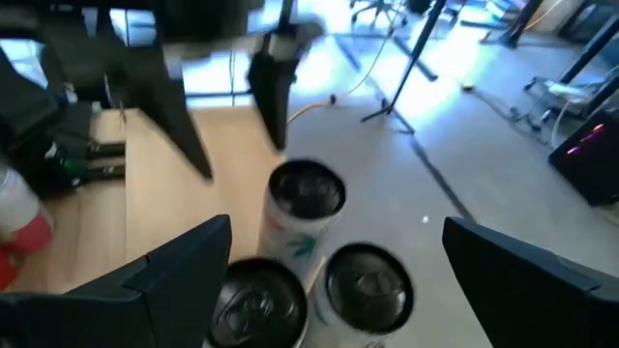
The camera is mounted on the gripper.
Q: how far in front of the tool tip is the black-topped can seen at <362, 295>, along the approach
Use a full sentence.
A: The axial distance from the jaws to the black-topped can seen at <362, 295> is 4.3 centimeters.
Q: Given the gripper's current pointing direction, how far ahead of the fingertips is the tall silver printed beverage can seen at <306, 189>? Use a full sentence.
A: The fingertips would come level with the tall silver printed beverage can seen at <306, 189> after a forward move of 10.1 centimeters.
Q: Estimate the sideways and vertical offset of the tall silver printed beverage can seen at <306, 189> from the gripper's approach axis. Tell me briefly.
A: Move 1.7 centimeters left and 3.0 centimeters down.
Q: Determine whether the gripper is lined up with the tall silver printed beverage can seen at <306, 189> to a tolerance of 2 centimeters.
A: No
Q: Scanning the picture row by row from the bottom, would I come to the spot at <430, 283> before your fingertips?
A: Yes.
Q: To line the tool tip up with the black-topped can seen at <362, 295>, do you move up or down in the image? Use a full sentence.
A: Aiming the end effector at the black-topped can seen at <362, 295> requires, in the camera image, a move down.
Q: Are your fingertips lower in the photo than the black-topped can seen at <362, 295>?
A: No.
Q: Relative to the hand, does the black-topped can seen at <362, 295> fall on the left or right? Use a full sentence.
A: To reach the black-topped can seen at <362, 295>, the hand has to go right.
